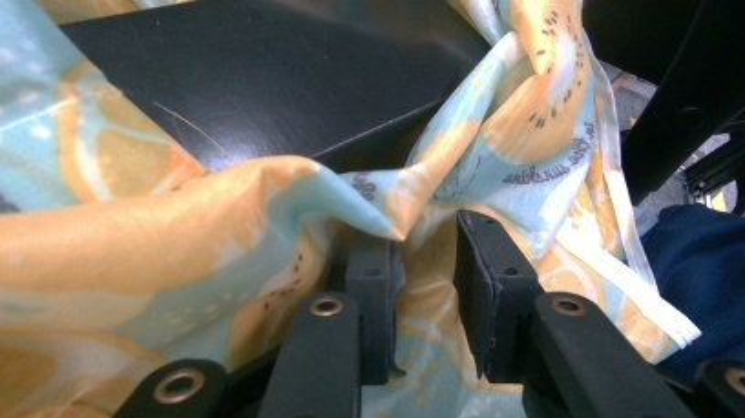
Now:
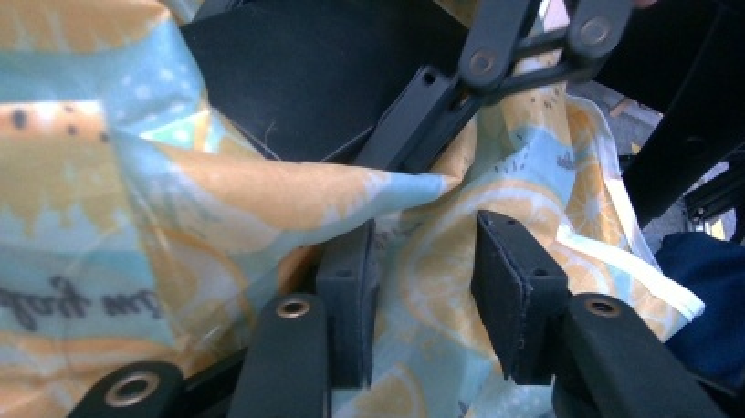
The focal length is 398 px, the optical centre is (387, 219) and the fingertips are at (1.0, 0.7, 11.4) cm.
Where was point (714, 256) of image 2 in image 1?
[713, 228]
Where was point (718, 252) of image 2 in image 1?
[717, 224]
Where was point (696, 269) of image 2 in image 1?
[695, 241]
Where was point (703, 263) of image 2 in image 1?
[702, 235]
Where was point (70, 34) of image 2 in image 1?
out of view
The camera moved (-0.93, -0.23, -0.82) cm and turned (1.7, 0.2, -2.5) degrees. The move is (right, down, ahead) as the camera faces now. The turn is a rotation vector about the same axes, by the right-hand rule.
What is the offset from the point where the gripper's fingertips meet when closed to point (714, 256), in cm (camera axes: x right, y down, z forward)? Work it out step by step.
Match in image 1: (713, 228)
Lens distortion: small
Corrected for the turn = (713, 228) rotated by (-1.7, -0.2, 2.5) degrees = (710, 254)
Parallax in x = 710 − 714 = -4 px, too small to triangulate
Depth ≈ 26.2 cm
Right of the camera ≈ 21.8 cm
Down from the camera ≈ 2.5 cm
From the fingertips = (right, down, depth) − fingertips = (21.8, 2.5, 26.2) − (1.0, 0.7, 11.4) = (20.8, 1.8, 14.8) cm
Would closing now pinch that exact spot? no
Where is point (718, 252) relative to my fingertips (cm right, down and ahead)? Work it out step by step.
Match in image 1: (717, 224)
Lens distortion: small
Corrected for the turn = (717, 224) rotated by (-1.7, -0.2, 2.5) degrees = (714, 250)
Parallax in x = 714 − 718 = -4 px, too small to triangulate
Depth ≈ 26.3 cm
Right of the camera ≈ 22.2 cm
Down from the camera ≈ 2.2 cm
From the fingertips = (right, down, depth) − fingertips = (22.2, 2.2, 26.3) − (1.0, 0.7, 11.4) = (21.2, 1.5, 14.9) cm
Would closing now pinch that exact spot? no
